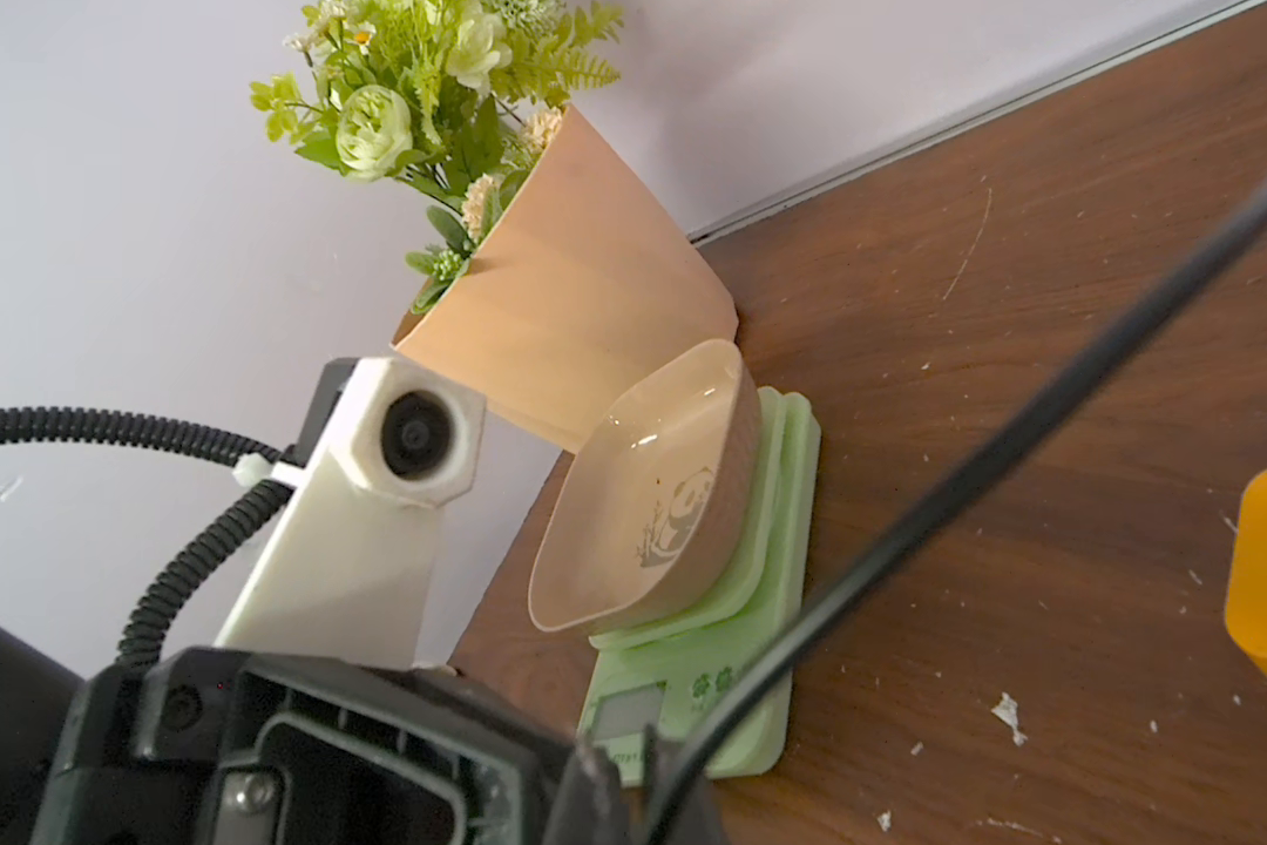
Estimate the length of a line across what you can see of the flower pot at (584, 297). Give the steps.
Real size ≈ 16.5 cm
Opposite edges: (506, 419), (661, 207)
Size in the image = √((661 − 506)² + (419 − 207)²) = 263 px
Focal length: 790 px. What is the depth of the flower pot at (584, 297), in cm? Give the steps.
Distance = focal length × real size ÷ size in the image = 790 × 16.5 ÷ 263 = 49.6 cm
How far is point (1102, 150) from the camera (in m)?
0.360
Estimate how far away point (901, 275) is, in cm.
43.0
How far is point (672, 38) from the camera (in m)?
0.577
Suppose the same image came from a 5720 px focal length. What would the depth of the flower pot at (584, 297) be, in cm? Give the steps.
Distance = focal length × real size ÷ size in the image = 5720 × 16.5 ÷ 263 = 358.9 cm
